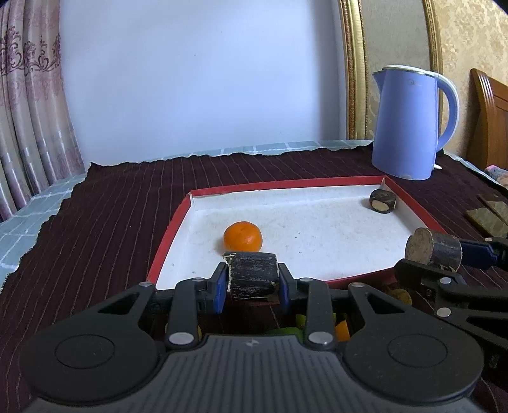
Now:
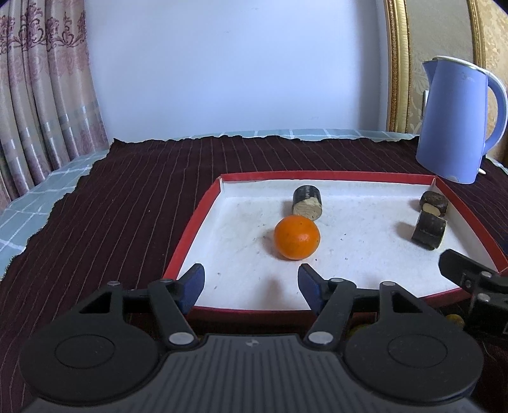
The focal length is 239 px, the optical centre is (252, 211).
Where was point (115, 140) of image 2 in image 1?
[92, 164]
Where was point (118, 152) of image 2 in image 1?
[95, 175]
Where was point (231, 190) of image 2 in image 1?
[200, 203]
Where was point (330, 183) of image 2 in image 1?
[287, 191]
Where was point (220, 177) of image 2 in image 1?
[190, 193]
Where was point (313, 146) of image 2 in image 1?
[274, 160]
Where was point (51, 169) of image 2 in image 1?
[31, 194]
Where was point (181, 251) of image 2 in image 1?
[160, 256]
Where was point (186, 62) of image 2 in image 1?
[155, 86]
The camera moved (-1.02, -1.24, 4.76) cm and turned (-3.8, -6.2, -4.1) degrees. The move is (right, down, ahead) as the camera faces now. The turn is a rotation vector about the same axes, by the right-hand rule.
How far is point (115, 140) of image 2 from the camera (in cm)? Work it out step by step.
Same point in image 1: (92, 164)
Lens distortion: too large to triangulate
Depth ≈ 62.4 cm
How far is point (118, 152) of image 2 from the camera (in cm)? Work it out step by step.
Same point in image 1: (95, 175)
Lens distortion: too large to triangulate
Depth ≈ 58.3 cm
